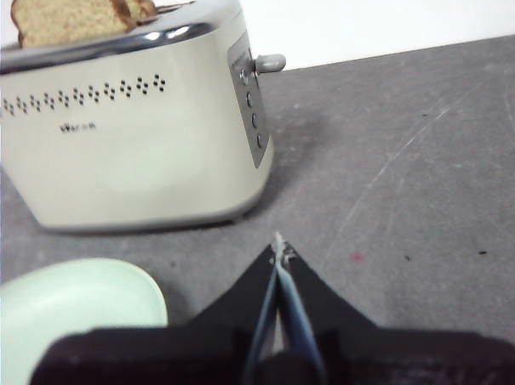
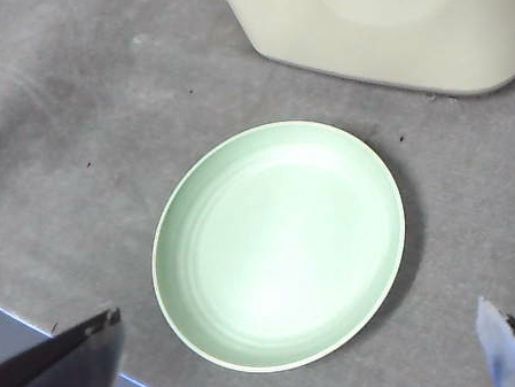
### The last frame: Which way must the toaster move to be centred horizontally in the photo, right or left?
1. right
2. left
2

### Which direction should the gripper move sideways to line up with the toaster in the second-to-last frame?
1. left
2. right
1

